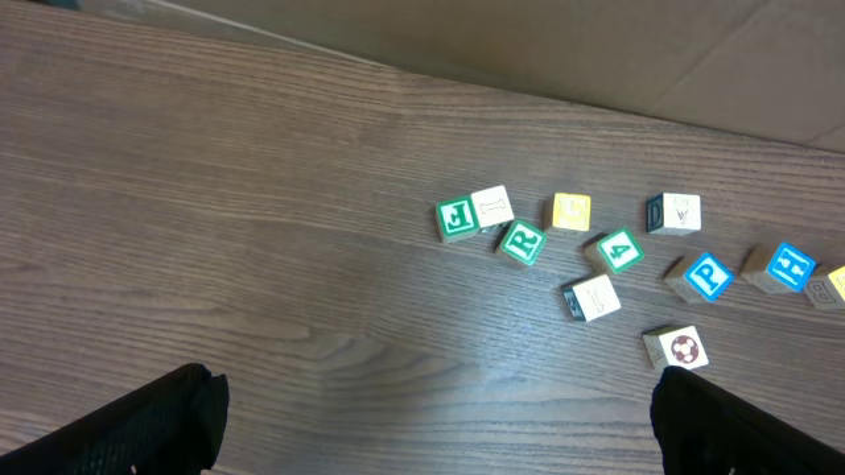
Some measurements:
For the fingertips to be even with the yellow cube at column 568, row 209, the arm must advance 0.260 meters.
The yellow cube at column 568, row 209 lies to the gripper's right.
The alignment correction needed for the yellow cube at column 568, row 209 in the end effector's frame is 0.120 meters to the right and 0.063 meters down.
